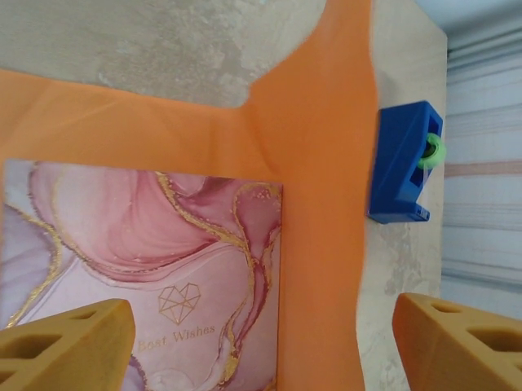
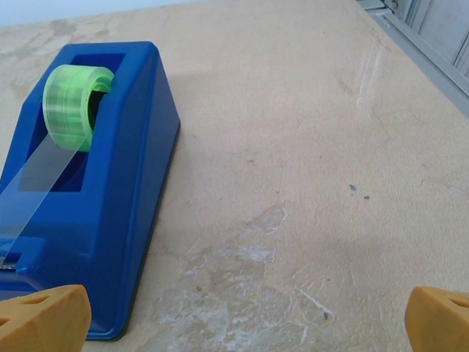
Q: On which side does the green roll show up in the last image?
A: left
